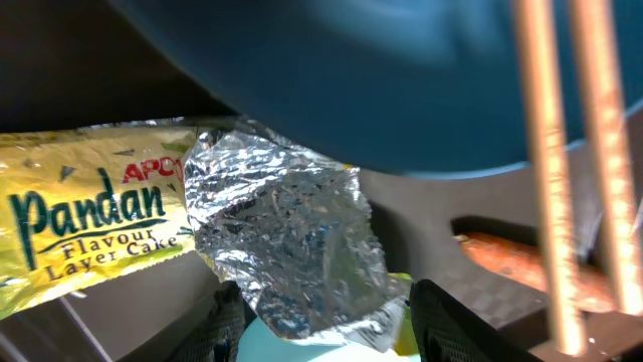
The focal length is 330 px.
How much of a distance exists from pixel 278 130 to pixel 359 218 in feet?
0.225

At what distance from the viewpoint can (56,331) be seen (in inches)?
4.73

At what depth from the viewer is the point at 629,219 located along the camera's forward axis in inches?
3.72

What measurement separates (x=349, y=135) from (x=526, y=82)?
0.160ft

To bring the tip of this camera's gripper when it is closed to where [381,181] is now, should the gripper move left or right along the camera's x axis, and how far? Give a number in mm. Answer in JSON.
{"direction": "right", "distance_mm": 26}

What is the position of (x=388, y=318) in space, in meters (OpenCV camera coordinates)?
(0.020, 0.043, 0.102)

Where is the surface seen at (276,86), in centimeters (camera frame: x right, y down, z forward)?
(-1.1, -2.2, 7.7)

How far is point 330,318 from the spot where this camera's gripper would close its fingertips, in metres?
0.011

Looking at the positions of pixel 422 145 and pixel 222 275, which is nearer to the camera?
pixel 422 145

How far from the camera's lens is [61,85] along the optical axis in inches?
3.70

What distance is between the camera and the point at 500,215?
0.173 meters

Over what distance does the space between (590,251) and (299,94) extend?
229 mm

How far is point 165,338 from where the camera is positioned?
0.203 feet

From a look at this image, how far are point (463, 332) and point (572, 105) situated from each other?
0.076m

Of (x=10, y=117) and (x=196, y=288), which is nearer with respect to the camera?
(x=10, y=117)

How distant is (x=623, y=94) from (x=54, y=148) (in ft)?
0.558

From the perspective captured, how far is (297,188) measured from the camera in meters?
0.121

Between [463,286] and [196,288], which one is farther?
[463,286]

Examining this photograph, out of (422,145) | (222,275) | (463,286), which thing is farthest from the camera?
(463,286)

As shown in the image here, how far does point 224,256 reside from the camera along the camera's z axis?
110 millimetres

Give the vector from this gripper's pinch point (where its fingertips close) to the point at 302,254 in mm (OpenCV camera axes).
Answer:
(-6, -8, 20)

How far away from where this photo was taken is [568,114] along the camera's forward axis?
3.76 inches

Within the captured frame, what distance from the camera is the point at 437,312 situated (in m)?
0.075

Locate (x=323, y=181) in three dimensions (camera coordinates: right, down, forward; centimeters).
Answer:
(0.0, 0.0, 12.5)

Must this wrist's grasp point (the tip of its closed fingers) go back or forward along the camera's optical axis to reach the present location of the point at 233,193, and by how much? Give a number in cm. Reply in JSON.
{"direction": "forward", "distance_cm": 1.9}

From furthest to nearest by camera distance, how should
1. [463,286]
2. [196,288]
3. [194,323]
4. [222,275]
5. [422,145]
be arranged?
[463,286], [196,288], [222,275], [422,145], [194,323]

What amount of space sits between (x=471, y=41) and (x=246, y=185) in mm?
98
